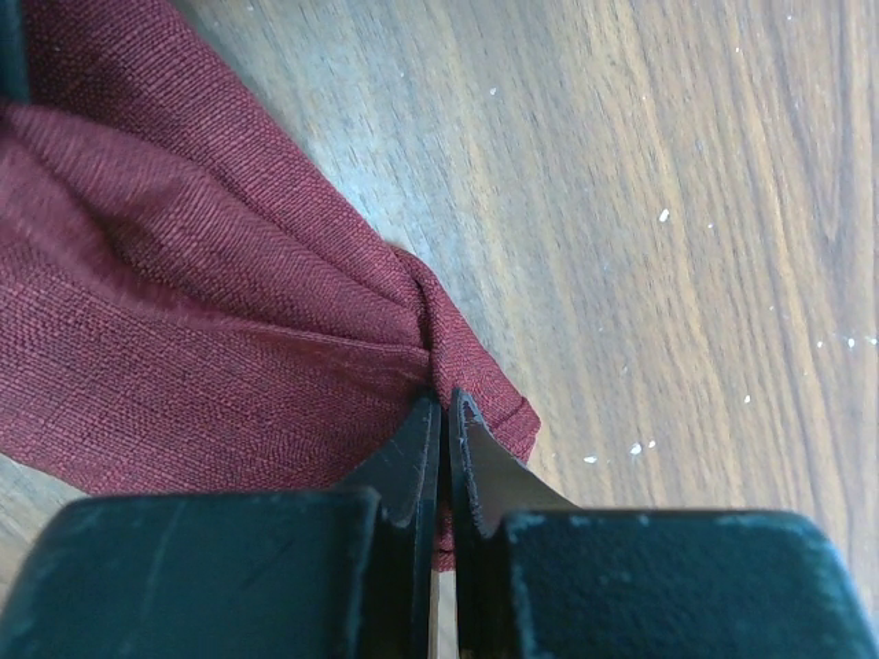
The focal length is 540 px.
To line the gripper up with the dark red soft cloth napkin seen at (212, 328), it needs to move 5 cm left.
